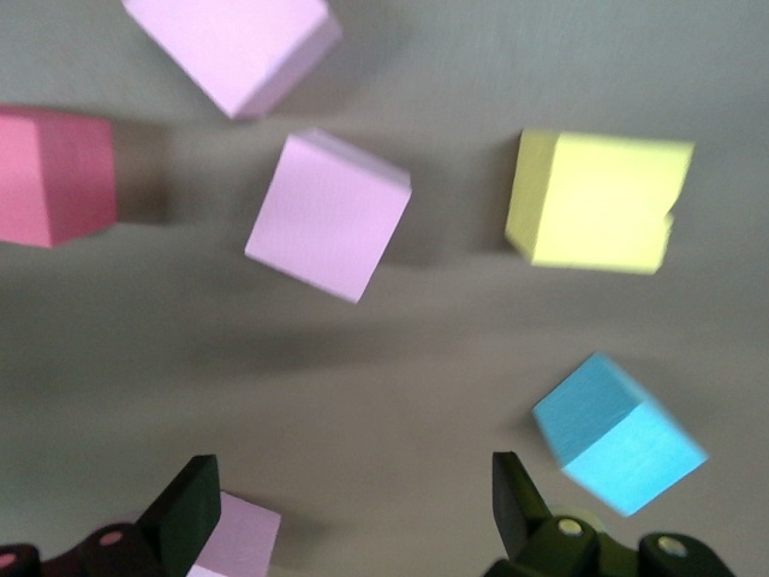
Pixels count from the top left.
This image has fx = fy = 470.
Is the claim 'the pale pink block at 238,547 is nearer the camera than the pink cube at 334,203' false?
yes
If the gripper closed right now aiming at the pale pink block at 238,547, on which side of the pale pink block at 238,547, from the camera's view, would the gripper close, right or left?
right
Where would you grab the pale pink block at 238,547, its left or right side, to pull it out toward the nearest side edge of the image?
left
